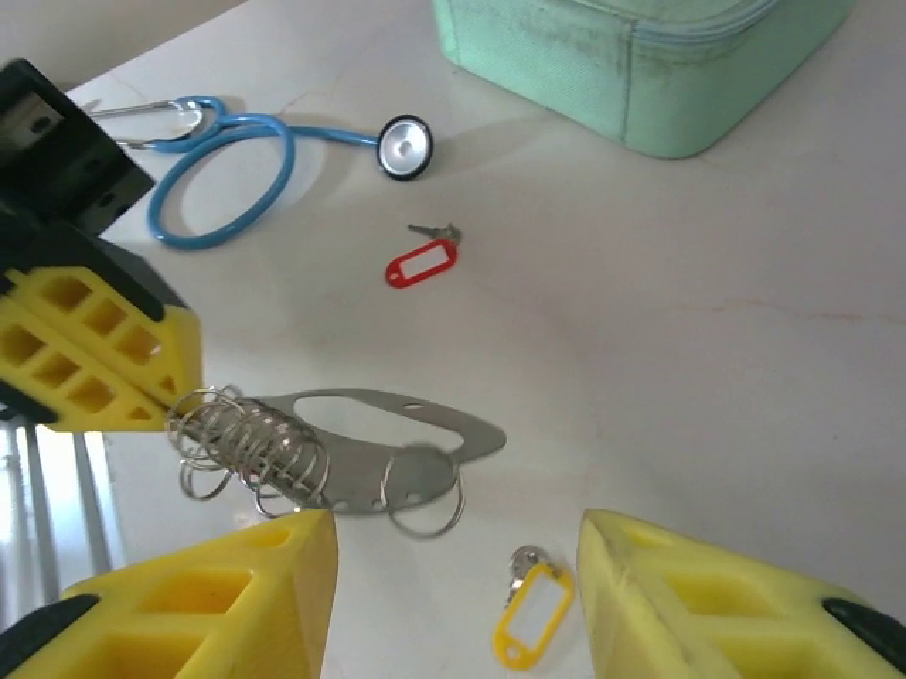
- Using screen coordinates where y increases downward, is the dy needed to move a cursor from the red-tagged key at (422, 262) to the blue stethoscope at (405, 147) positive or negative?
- negative
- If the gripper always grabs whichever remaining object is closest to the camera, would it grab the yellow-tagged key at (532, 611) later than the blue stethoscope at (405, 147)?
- no
